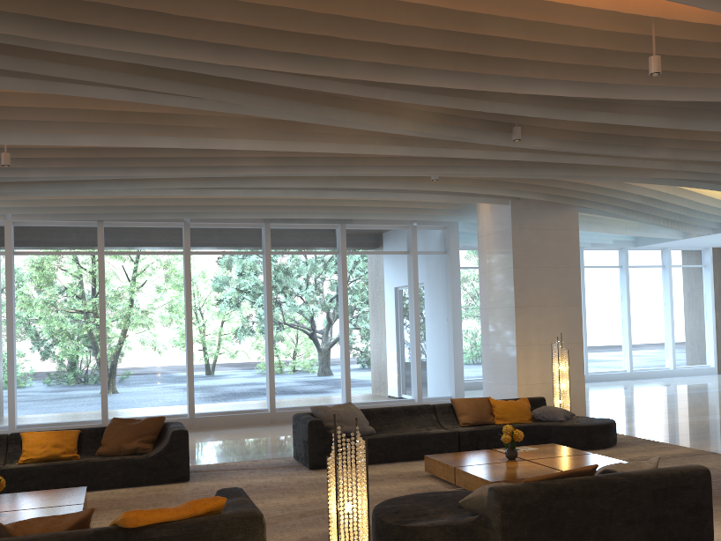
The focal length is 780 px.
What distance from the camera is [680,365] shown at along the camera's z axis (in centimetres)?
2105

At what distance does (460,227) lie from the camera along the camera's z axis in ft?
51.9

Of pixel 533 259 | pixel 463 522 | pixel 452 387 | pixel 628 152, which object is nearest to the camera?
pixel 463 522

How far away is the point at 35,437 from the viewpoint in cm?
849

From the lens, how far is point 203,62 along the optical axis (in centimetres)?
571

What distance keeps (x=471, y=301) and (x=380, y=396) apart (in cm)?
568

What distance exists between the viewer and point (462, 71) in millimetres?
6235

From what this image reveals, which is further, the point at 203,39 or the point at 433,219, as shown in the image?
the point at 433,219

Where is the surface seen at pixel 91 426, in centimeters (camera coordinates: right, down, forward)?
(-435, 252, 1268)

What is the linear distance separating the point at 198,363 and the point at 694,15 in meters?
9.82

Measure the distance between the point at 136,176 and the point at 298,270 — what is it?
503 centimetres

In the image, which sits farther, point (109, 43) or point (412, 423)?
point (412, 423)

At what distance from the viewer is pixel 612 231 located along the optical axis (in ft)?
56.2

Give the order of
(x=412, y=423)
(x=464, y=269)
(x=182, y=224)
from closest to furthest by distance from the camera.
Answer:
(x=412, y=423) < (x=182, y=224) < (x=464, y=269)

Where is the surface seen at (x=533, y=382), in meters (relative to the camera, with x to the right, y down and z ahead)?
(2.78, 1.80, 12.39)

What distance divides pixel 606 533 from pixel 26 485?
5.83 metres

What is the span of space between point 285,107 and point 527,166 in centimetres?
420

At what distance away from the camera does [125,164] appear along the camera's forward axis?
30.2ft

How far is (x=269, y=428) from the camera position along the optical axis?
1290cm

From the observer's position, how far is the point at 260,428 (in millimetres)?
12943

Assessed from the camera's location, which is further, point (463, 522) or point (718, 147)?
point (718, 147)

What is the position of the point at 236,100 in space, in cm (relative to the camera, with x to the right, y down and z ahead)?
(-101, -139, 647)

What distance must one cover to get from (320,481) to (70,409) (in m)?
6.28
